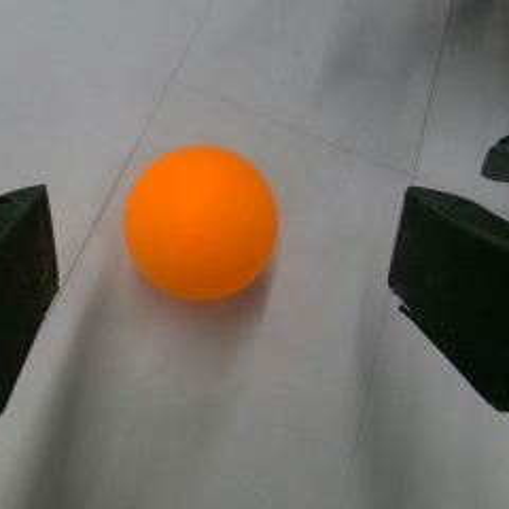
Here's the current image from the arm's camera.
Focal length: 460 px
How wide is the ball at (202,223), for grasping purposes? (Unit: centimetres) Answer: 3.7 centimetres
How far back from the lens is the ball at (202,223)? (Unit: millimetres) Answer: 104 millimetres
